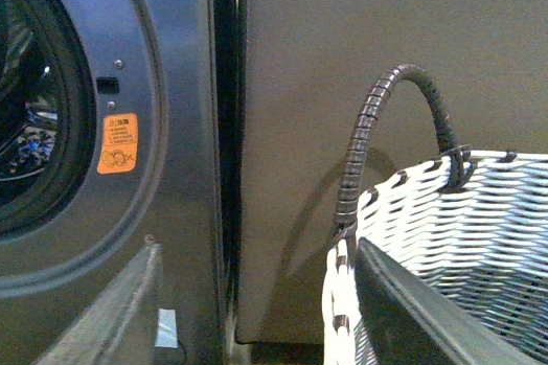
does the gripper's pointing line pass within 40 mm of the dark wrapped handle at pixel (x=368, y=115)
=> No
How far left or right of the fingertips is the white woven basket at pixel (x=464, y=213) (millimetres)? Roughly is fine.
=> Right 189 mm
how far forward along the approach axis is the white woven basket at pixel (x=464, y=213) relative to the finger tips
In millimetres, please. Roughly is fine.
=> 184 mm
Along the line the hand is pointing, how far ahead of the fingertips does the dark wrapped handle at pixel (x=368, y=115) lie (millimetres)? Roughly is fine.
=> 131 mm
